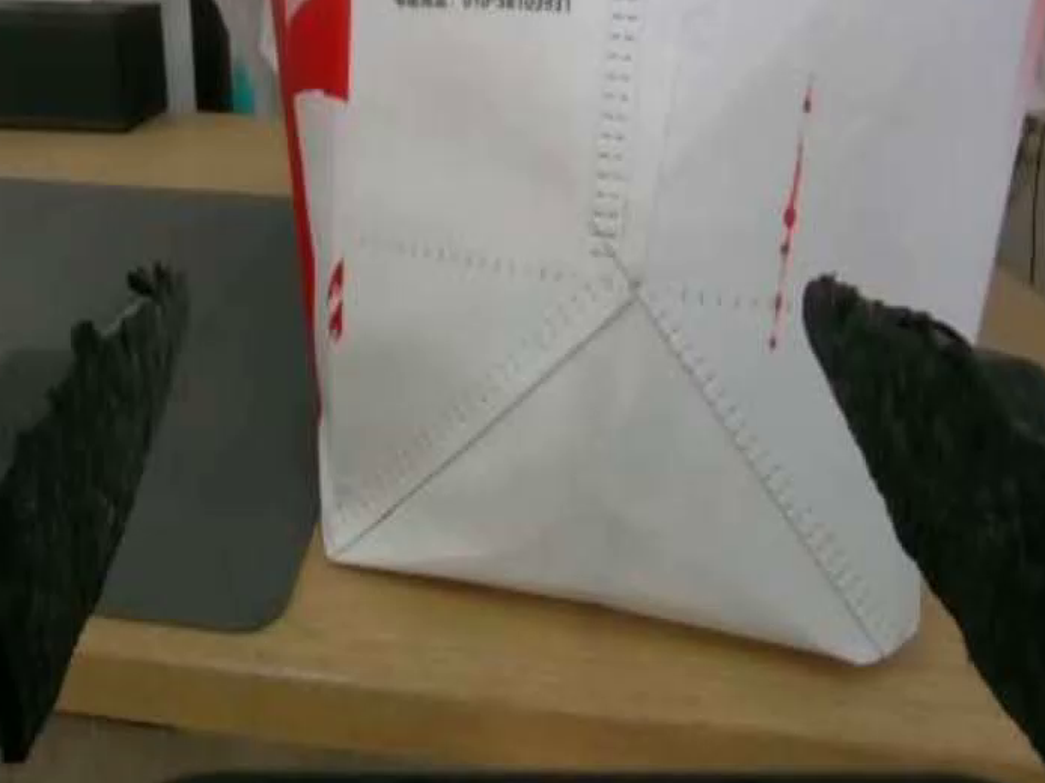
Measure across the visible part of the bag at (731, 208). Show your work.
Physical span: about 21.4 cm
Endpoints: (307, 208), (1003, 208)
Apparent span = 1003 - 307 = 696 px
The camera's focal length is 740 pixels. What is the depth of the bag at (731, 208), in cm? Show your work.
Distance from the camera = focal length * physical span / apparent span = 740 * 21.4 / 696 = 22.8 cm
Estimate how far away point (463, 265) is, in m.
0.236
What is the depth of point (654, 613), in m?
0.249
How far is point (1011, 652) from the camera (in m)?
0.085
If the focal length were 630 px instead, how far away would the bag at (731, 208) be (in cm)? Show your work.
Distance from the camera = focal length * physical span / apparent span = 630 * 21.4 / 696 = 19.4 cm
